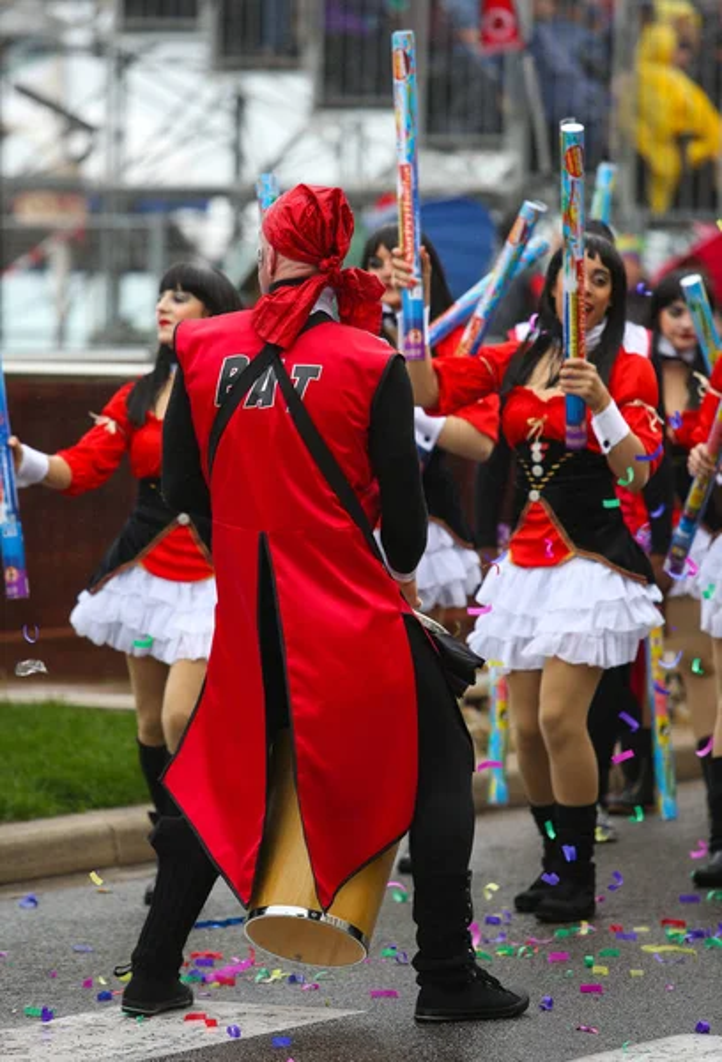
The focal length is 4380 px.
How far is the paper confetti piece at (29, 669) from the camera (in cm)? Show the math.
Edges: (15, 670), (46, 666)
Actual size ≈ 9.4 cm
Apparent size = √((46 - 15)² + (670 - 666)²) = 31 px
Depth = focal length · actual size / apparent size = 4380 · 9.4 / 31 = 1328.1 cm
